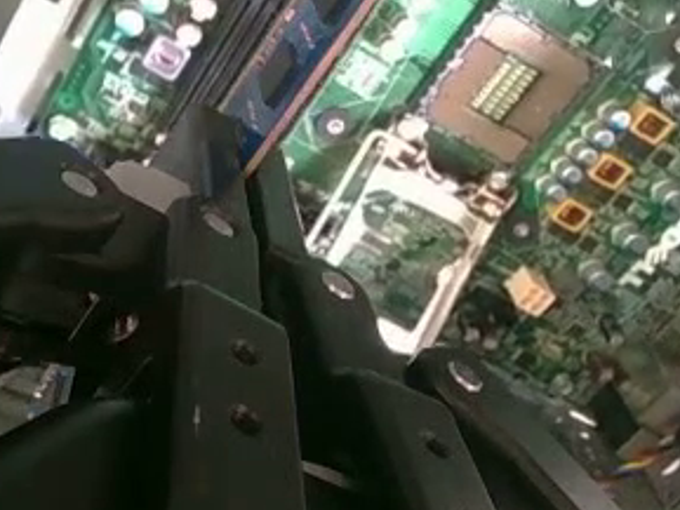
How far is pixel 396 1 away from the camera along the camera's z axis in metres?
0.273

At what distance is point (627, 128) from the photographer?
0.299m

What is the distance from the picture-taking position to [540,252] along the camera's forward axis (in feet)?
1.071

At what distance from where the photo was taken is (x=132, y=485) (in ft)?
0.259

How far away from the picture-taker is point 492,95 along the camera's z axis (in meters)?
0.292

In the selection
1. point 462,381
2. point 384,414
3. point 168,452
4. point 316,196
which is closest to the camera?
point 168,452

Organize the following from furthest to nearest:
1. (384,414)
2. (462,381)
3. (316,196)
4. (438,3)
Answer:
(316,196) → (438,3) → (462,381) → (384,414)

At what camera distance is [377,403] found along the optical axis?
9.8cm

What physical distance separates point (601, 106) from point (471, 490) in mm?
229

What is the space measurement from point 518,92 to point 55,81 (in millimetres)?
142

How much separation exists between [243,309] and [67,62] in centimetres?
19.9

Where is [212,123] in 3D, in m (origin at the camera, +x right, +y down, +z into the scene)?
(-0.021, -0.022, 0.152)

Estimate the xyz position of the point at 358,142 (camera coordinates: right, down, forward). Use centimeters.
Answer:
(0.5, -3.6, 29.5)

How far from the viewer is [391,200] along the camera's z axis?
307 millimetres

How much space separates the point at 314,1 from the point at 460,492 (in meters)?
0.198

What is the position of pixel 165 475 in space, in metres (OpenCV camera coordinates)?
(-0.014, 0.017, 0.073)

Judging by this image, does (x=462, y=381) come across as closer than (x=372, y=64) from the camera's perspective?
Yes

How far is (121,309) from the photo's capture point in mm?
113

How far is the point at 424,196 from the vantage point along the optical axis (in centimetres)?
30.1

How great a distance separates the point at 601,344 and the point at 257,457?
0.952 feet

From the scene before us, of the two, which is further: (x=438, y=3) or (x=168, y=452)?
(x=438, y=3)

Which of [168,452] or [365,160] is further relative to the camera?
[365,160]
